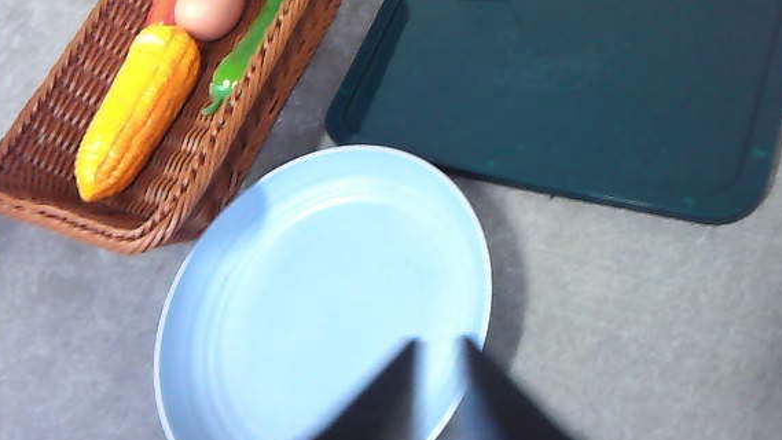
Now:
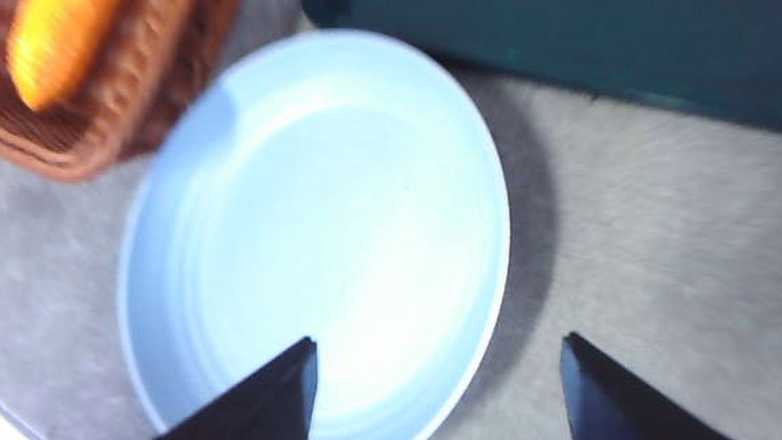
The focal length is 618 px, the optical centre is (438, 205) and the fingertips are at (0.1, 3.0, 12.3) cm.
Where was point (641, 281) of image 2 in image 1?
[589, 328]
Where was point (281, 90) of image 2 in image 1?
[306, 190]
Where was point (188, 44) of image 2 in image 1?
[234, 153]
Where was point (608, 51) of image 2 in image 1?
[561, 163]
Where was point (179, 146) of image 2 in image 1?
[216, 234]
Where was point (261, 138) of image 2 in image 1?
[284, 230]
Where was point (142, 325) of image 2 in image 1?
[172, 381]
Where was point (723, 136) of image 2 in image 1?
[645, 222]
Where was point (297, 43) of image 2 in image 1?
[323, 153]
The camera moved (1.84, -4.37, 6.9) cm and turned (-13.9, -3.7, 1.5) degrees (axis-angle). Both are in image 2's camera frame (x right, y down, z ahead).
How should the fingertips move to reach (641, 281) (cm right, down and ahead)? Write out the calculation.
Match in image 1: (589, 328)
Lens distortion: small
Without the rotation = (589, 328) rotated by (13.9, 3.7, -1.5) degrees = (630, 173)
Parallax in y = 173 − 281 = -108 px
Pixels from centre = 173 − 205 = -32 px
Depth = (focal length × move down − pixels from centre × move ahead) ÷ parallax = (618 × (-4.37) − (-32) × 6.9) ÷ (-108) = (-2700.66 − (-220.8)) ÷ (-108) = -2479.86 ÷ (-108) = 23.0 cm
Right of the camera = (x − centre x) × depth ÷ focal length = (641 − 438) × 23.0 ÷ 618 = 7.6 cm
Down from the camera = (y − centre y) × depth ÷ focal length = (281 − 205) × 23.0 ÷ 618 = 2.8 cm
Offset = (right, down, depth) − fingertips = (7.6, 2.8, 23.0) − (0.1, 3.0, 12.3) = (7.5, -0.2, 10.7) cm
Would the fingertips close on that exact spot? no
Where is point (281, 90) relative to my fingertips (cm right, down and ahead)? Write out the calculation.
Match in image 1: (306, 190)
Lens distortion: small
Without the rotation = (306, 190) rotated by (13.9, 3.7, -1.5) degrees = (341, 40)
Parallax in x = 341 − 281 = 60 px
Pixels from centre = 341 − 438 = -97 px
Depth = (focal length × move right − pixels from centre × move ahead) ÷ parallax = (618 × 1.84 − (-97) × 6.9) ÷ 60 = (1137.12 − (-669.3)) ÷ 60 = 1806.42 ÷ 60 = 30.1 cm
Right of the camera = (x − centre x) × depth ÷ focal length = (281 − 438) × 30.1 ÷ 618 = -7.6 cm
Down from the camera = (y − centre y) × depth ÷ focal length = (90 − 205) × 30.1 ÷ 618 = -5.6 cm
Offset = (right, down, depth) − fingertips = (-7.6, -5.6, 30.1) − (0.1, 3.0, 12.3) = (-7.7, -8.6, 17.8) cm
Would the fingertips close on that exact spot? no
